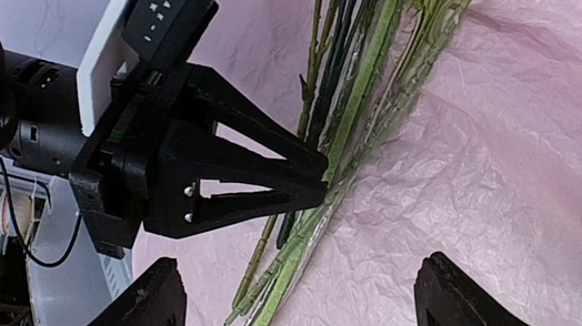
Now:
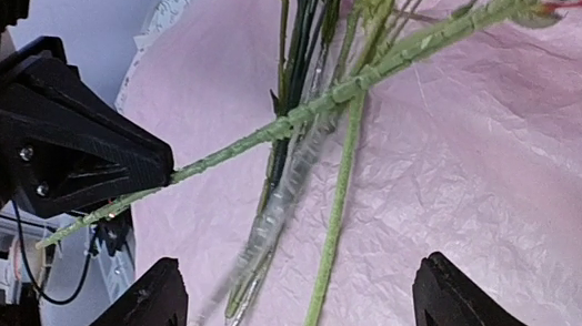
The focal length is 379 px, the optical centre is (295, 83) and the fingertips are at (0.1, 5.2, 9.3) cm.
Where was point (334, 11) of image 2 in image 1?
out of view
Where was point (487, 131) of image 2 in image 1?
[532, 145]
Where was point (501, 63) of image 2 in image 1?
[552, 76]
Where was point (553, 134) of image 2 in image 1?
out of view
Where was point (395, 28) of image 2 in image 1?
[443, 20]
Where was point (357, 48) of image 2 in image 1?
[401, 37]
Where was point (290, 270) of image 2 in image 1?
[306, 263]
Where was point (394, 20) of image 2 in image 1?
[443, 12]
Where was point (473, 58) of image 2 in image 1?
[523, 65]
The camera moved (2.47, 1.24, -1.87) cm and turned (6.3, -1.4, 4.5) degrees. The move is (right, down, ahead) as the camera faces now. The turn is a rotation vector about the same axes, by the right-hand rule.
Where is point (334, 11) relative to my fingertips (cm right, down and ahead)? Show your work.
Same point in image 1: out of view, so can't triangulate
Depth by eye ~ 25.0 cm
Right of the camera = (x - centre x) * depth / focal length = (334 - 295) * 25.0 / 379 = 2.6 cm
Down from the camera = (y - centre y) * depth / focal length = (11 - 83) * 25.0 / 379 = -4.7 cm
From the fingertips = (right, down, depth) - fingertips = (2.6, -4.7, 25.0) - (0.1, 5.2, 9.3) = (2.5, -9.9, 15.7) cm
Between the fingers? no
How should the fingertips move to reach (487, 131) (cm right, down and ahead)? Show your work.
Same point in image 1: (532, 145)
Lens distortion: too large to triangulate
Depth by eye ~ 15.9 cm
Right of the camera ~ 8.9 cm
Down from the camera ~ 2.2 cm
From the fingertips = (right, down, depth) - fingertips = (8.9, 2.2, 15.9) - (0.1, 5.2, 9.3) = (8.8, -3.0, 6.6) cm
Between the fingers? no
